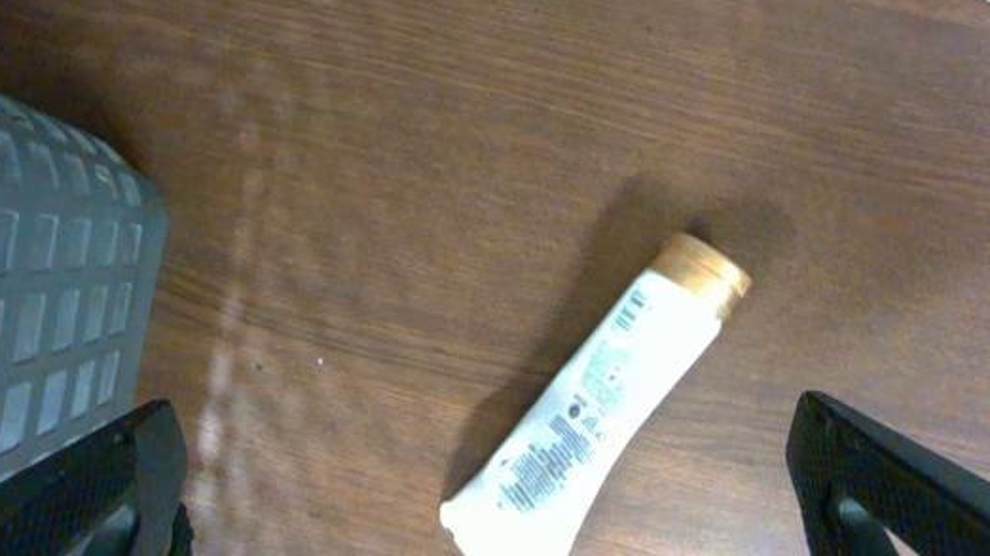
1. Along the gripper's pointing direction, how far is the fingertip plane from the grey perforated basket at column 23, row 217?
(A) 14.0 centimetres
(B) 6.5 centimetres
(A) 14.0 centimetres
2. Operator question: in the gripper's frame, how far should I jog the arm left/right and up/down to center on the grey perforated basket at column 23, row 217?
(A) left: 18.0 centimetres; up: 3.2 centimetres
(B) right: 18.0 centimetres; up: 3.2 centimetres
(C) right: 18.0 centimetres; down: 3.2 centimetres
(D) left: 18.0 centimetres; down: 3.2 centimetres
(D) left: 18.0 centimetres; down: 3.2 centimetres
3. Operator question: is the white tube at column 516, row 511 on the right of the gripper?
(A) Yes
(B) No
(A) Yes
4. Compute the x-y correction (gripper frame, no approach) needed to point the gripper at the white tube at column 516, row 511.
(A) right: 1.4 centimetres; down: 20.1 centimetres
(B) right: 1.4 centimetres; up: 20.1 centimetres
(A) right: 1.4 centimetres; down: 20.1 centimetres
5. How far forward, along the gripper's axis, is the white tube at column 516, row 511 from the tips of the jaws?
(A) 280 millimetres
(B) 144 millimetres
(B) 144 millimetres
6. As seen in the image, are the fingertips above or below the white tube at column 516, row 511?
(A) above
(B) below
(A) above
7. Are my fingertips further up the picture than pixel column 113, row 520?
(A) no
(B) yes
(B) yes
